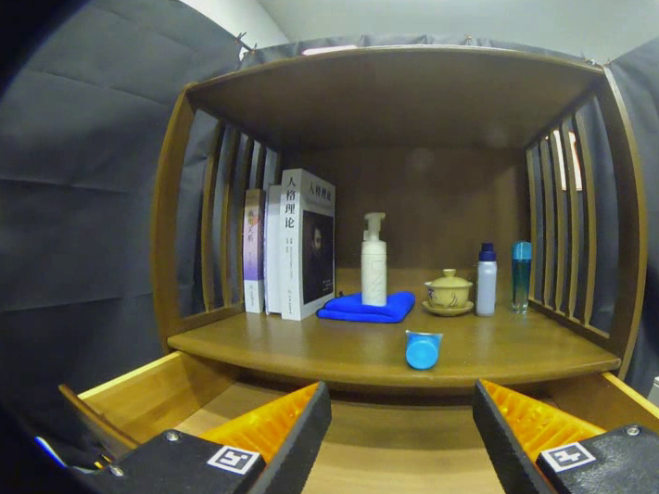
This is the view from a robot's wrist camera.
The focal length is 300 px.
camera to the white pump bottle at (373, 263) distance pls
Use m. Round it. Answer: 0.51m
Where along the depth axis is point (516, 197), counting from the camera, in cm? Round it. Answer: 52cm
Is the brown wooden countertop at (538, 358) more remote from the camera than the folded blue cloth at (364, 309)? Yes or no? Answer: No
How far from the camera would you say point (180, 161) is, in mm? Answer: 358mm
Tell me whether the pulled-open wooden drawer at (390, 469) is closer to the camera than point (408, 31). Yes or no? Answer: Yes
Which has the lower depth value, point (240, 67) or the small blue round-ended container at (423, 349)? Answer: The small blue round-ended container at (423, 349)
